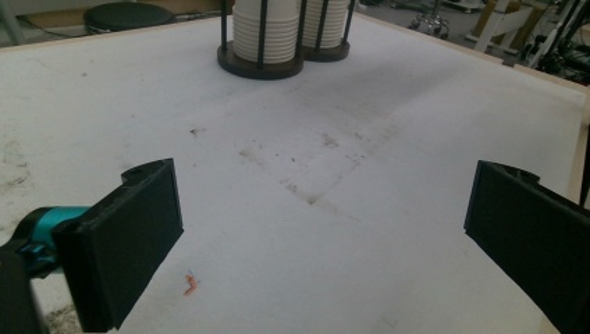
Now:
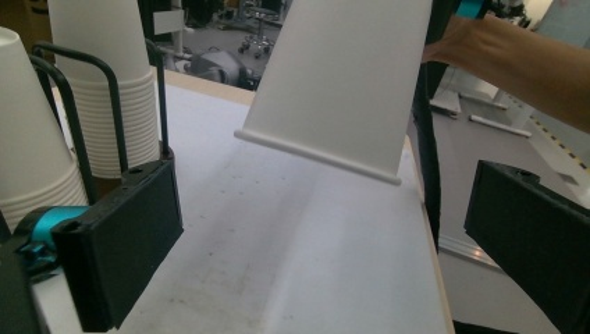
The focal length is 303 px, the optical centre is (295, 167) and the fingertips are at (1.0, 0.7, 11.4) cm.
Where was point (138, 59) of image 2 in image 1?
out of view
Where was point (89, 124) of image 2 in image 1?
[310, 12]
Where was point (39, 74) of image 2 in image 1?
out of view
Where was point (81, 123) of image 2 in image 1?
[306, 10]
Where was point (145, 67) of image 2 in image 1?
out of view
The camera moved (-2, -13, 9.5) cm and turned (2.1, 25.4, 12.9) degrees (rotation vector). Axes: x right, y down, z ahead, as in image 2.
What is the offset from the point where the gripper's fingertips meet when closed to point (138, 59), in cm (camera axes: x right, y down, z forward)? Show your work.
Same point in image 1: out of view, so can't triangulate
Estimated depth ≈ 25.6 cm
Right of the camera ≈ -13.4 cm
Down from the camera ≈ -9.2 cm
Offset = (right, down, depth) - fingertips = (-13.4, -9.2, 25.6) - (1.0, 0.7, 11.4) = (-14.4, -9.9, 14.2) cm
Is that point where the fingertips would close? no
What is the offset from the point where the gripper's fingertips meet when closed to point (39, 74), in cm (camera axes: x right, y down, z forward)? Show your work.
Same point in image 1: out of view, so can't triangulate
Estimated depth ≈ 20.6 cm
Right of the camera ≈ -17.6 cm
Down from the camera ≈ -6.4 cm
Offset = (right, down, depth) - fingertips = (-17.6, -6.4, 20.6) - (1.0, 0.7, 11.4) = (-18.6, -7.1, 9.2) cm
Is that point where the fingertips would close? no
